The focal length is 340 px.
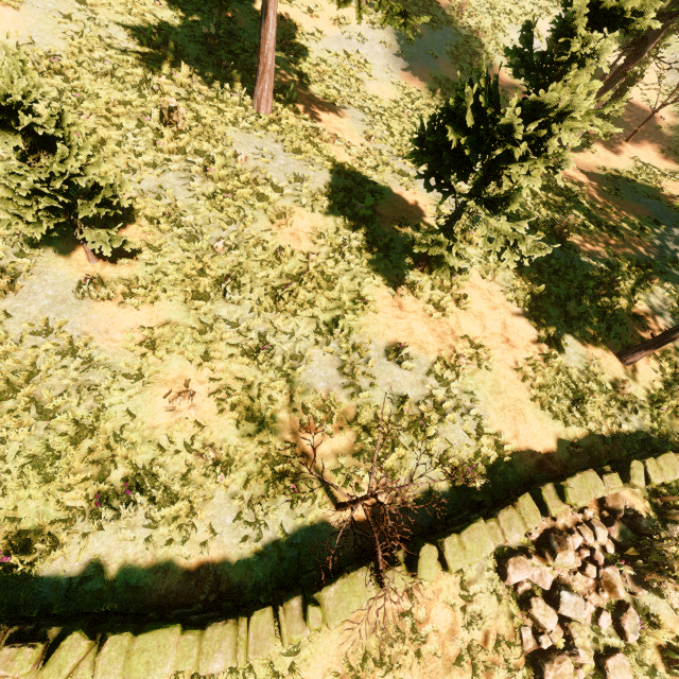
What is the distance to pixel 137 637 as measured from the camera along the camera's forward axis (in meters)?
3.86

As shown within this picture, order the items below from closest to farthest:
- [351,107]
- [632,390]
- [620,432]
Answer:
[620,432] → [632,390] → [351,107]

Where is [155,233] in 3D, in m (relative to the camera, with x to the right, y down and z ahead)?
(-4.21, -2.42, 7.77)

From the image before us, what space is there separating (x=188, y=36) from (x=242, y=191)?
7.48m

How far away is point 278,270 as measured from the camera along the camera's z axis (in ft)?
26.8

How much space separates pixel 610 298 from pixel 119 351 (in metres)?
13.3

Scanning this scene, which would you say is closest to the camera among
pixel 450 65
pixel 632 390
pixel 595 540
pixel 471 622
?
pixel 471 622

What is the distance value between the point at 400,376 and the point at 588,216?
12.0 meters

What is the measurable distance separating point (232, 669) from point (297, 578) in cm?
132

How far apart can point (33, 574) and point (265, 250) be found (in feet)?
22.6

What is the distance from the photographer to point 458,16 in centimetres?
2045

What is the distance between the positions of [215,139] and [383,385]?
8.28m

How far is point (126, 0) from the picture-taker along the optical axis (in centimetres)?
1083

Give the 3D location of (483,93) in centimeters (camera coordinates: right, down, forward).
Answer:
(226, -386, 534)

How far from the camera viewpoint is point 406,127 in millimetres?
14258

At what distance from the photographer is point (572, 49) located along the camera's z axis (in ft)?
14.0

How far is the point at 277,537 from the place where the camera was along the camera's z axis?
220 inches

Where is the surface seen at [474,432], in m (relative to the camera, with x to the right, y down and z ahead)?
(2.81, 1.93, 7.06)

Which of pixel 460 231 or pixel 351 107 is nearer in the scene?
pixel 460 231

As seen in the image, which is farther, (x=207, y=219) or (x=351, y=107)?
(x=351, y=107)

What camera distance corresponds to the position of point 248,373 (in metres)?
6.74

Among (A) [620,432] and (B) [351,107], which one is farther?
(B) [351,107]

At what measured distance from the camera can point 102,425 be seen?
5648mm
